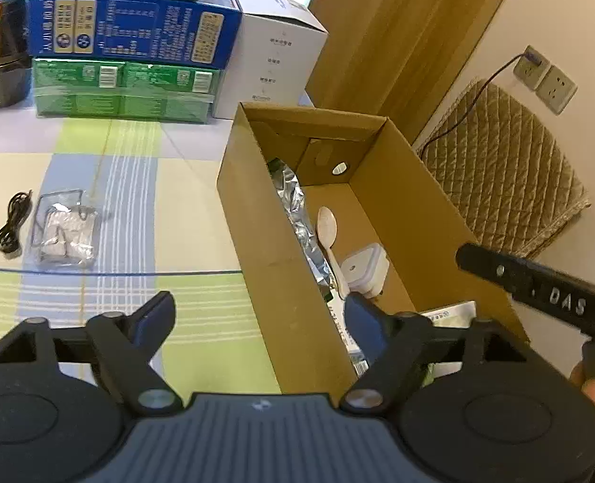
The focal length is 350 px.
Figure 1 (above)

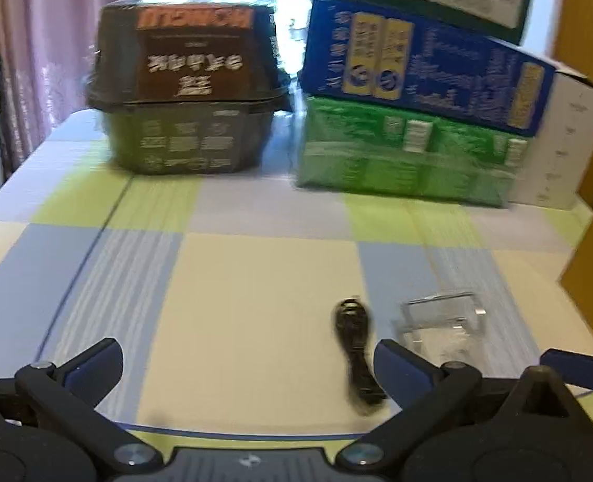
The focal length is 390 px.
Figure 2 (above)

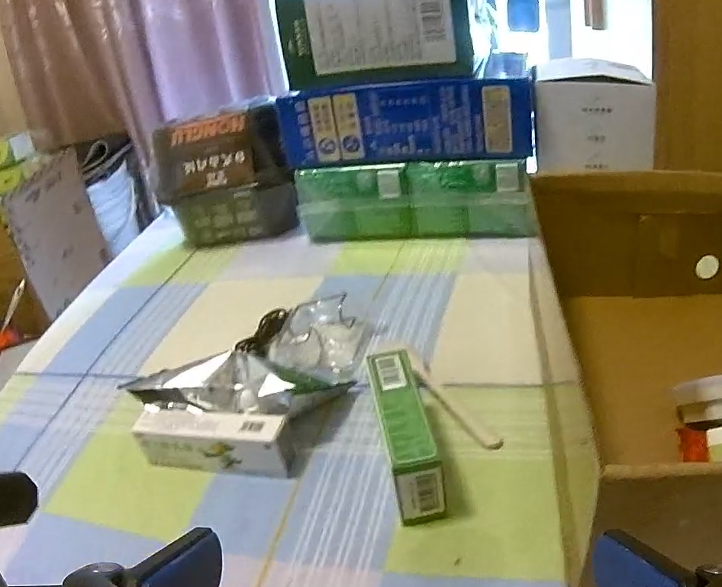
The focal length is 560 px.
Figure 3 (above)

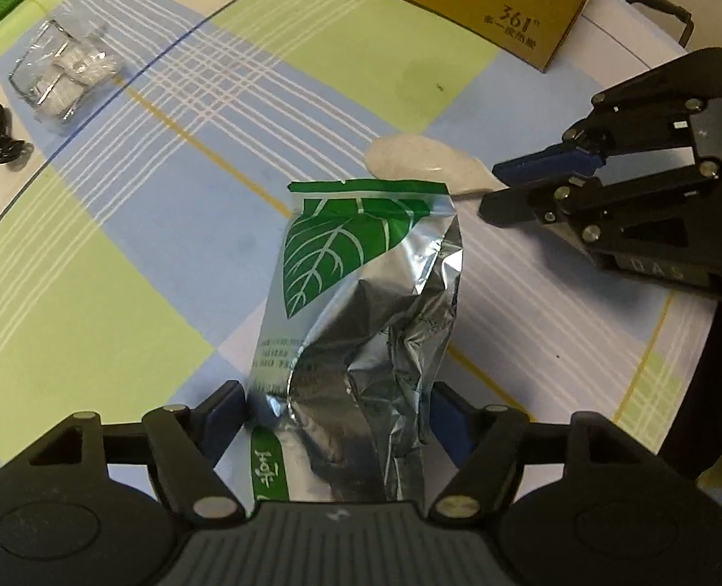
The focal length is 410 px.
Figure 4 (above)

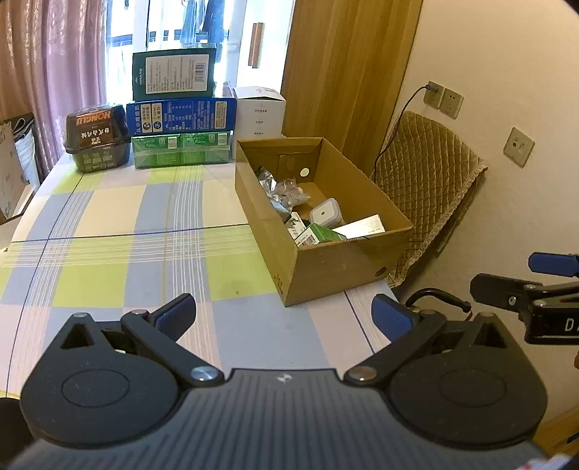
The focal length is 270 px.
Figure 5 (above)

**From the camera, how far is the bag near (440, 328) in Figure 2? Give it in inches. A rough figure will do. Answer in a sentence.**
The distance between the lens and the bag near (440, 328) in Figure 2 is 10 in.

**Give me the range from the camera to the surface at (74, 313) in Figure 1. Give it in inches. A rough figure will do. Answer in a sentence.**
The camera is separated from the surface at (74, 313) in Figure 1 by 11 in.

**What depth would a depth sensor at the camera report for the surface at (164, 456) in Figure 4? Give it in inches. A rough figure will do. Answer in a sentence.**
The z-distance from the camera to the surface at (164, 456) in Figure 4 is 3 in.

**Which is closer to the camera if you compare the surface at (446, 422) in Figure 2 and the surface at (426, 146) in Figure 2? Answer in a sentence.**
Of the surface at (446, 422) in Figure 2 and the surface at (426, 146) in Figure 2, the lower depth value goes to the surface at (446, 422) in Figure 2.

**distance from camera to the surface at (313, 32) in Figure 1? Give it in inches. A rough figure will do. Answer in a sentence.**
The estimated depth of the surface at (313, 32) in Figure 1 from the camera is 17 in.

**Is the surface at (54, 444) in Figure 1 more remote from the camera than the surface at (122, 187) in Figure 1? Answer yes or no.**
no

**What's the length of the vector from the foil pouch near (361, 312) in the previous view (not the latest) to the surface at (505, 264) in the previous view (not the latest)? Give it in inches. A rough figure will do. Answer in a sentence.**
Measured point to point, the foil pouch near (361, 312) in the previous view (not the latest) and the surface at (505, 264) in the previous view (not the latest) are 4 in apart.

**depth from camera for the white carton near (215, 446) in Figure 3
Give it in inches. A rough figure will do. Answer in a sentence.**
Measured from the camera, the white carton near (215, 446) in Figure 3 is 15 in away.

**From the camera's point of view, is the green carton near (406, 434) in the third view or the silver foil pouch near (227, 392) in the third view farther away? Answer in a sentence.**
Between the silver foil pouch near (227, 392) in the third view and the green carton near (406, 434) in the third view, the greater distance from the camera belongs to the silver foil pouch.

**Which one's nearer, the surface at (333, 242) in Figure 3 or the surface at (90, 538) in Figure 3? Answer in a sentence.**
The surface at (333, 242) in Figure 3 and the surface at (90, 538) in Figure 3 differ in depth, and the closer of them is the surface at (90, 538) in Figure 3.

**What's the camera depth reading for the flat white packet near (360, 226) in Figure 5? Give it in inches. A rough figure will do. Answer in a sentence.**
Judging by eye, the flat white packet near (360, 226) in Figure 5 is 18 in from the camera.

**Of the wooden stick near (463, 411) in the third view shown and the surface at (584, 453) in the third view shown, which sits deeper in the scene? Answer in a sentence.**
Between the wooden stick near (463, 411) in the third view shown and the surface at (584, 453) in the third view shown, the greater distance from the camera belongs to the wooden stick near (463, 411) in the third view shown.

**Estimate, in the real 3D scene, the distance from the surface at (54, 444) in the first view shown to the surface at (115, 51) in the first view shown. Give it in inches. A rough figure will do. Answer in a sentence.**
The vector from the surface at (54, 444) in the first view shown to the surface at (115, 51) in the first view shown has a length of 18 in.

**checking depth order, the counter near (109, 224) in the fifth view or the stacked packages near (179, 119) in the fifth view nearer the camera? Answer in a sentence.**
Measured from the camera, the closer of the counter near (109, 224) in the fifth view and the stacked packages near (179, 119) in the fifth view is the counter.

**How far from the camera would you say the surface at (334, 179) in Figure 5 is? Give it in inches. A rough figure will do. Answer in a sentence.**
The surface at (334, 179) in Figure 5 is at a depth of 24 in.

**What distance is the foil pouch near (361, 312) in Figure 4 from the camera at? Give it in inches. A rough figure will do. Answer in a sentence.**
The depth at the foil pouch near (361, 312) in Figure 4 is 5 in.

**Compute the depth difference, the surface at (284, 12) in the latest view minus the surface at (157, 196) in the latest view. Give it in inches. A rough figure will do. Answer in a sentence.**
Behind the surface at (157, 196) in the latest view, at a greater camera distance, sits the surface at (284, 12) in the latest view, by 4 in.

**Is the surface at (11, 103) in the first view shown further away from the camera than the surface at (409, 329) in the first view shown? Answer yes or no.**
yes

